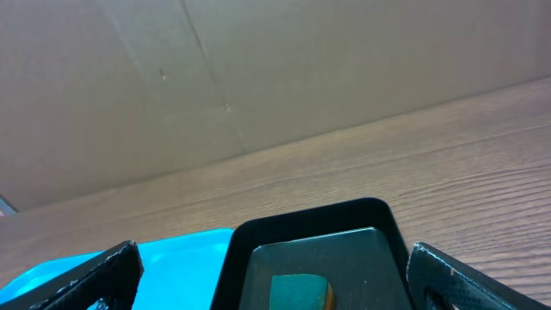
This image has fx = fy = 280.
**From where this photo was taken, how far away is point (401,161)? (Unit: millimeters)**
440mm or so.

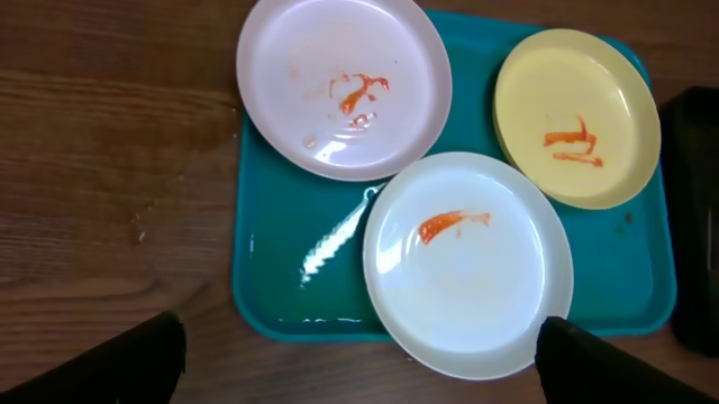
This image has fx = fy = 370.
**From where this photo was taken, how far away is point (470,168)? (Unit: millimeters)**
323mm or so.

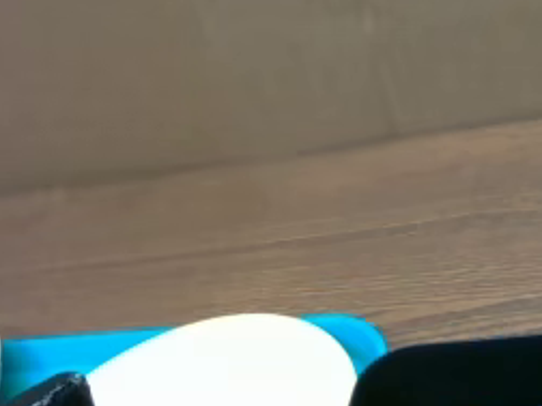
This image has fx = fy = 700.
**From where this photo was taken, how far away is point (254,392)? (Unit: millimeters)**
398mm or so.

